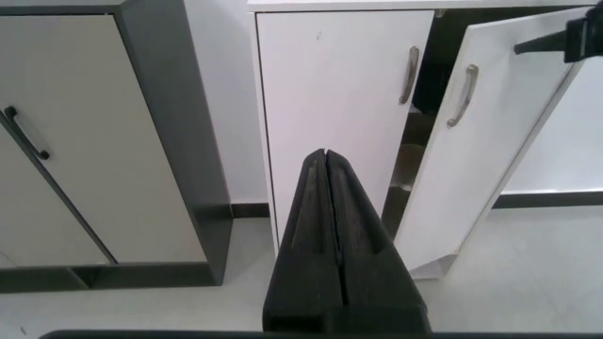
<question>depth check: the surface at (517, 156) vs the surface at (566, 300), which is farther
(a) the surface at (566, 300)
(b) the surface at (517, 156)</question>
<answer>a</answer>
<question>Is the surface at (350, 37) in excess of 30 centimetres from the lens?
(a) No
(b) Yes</question>
<answer>b</answer>
<question>From where this photo was taken, how far away is the surface at (79, 38)?
(a) 29.2 centimetres
(b) 59.2 centimetres
(c) 41.6 centimetres
(d) 84.3 centimetres</question>
<answer>c</answer>
<question>Please report the distance between the lens and the surface at (498, 104).
(a) 51.6 centimetres
(b) 33.6 centimetres</question>
<answer>a</answer>
<question>How far does the camera sit from the surface at (115, 224)?
(a) 134.4 centimetres
(b) 265.0 centimetres
(c) 68.2 centimetres</question>
<answer>c</answer>
<question>Guess how far the surface at (587, 222) is from the lens.
(a) 350.5 centimetres
(b) 190.3 centimetres
(c) 56.1 centimetres
(d) 103.4 centimetres</question>
<answer>d</answer>
<question>Tell me how far it is between the surface at (587, 222) and the surface at (566, 300).
(a) 33.4 centimetres
(b) 21.3 centimetres</question>
<answer>a</answer>
